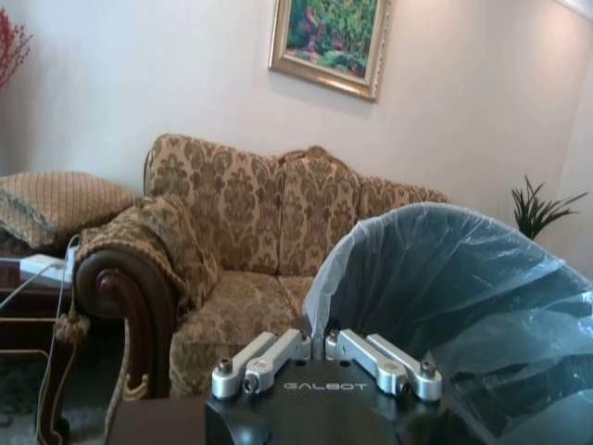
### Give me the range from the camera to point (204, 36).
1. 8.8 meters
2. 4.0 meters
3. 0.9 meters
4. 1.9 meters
4

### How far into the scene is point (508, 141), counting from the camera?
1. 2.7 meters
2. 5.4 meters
1

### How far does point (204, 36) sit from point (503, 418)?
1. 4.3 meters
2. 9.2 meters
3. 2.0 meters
3

